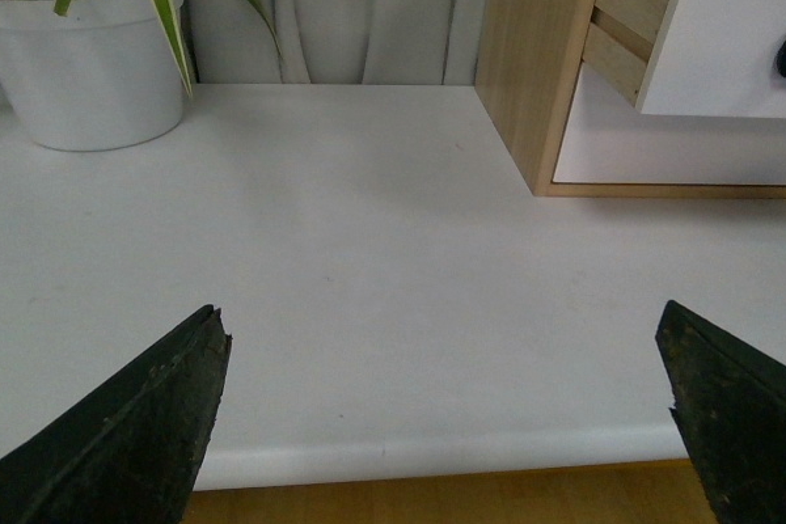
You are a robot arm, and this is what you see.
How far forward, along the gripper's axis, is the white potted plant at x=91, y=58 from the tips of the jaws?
Around 14.3 inches to go.
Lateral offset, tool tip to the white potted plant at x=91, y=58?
Around 10.0 inches to the left.
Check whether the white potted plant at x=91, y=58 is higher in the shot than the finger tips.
Yes.
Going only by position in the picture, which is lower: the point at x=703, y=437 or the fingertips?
The point at x=703, y=437 is lower in the picture.
